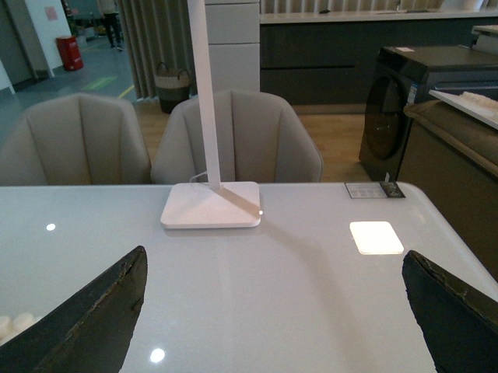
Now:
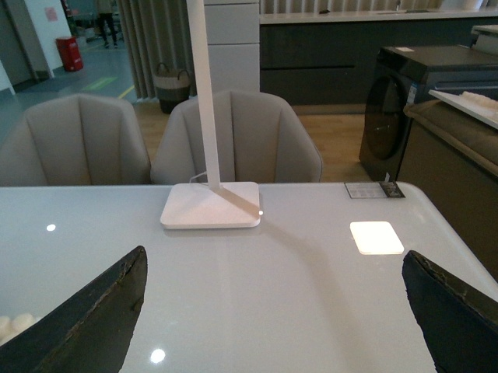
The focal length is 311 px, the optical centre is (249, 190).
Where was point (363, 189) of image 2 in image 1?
[364, 190]
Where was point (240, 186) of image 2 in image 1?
[241, 186]
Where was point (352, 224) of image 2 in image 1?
[352, 224]
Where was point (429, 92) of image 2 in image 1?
[430, 92]
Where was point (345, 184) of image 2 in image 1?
[346, 184]
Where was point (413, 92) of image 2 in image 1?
[413, 92]
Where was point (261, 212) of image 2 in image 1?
[261, 212]
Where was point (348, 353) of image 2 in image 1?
[349, 353]
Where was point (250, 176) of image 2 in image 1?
[250, 175]
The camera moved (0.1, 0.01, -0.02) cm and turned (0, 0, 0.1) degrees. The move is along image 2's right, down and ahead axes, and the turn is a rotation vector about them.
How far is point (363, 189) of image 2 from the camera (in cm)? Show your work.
Match in image 1: (364, 190)
Lens distortion: small
With the camera's turn undone = (364, 190) rotated by (0, 0, -0.1) degrees = (364, 190)
Shift in x = 364 - 363 = 1 px, too small to triangulate
Depth: about 82.9 cm
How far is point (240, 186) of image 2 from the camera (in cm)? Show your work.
Match in image 1: (241, 186)
Lens distortion: small
With the camera's turn undone = (241, 186) rotated by (0, 0, -0.1) degrees = (241, 186)
Shift in x = 241 - 240 = 1 px, too small to triangulate
Depth: about 80.9 cm
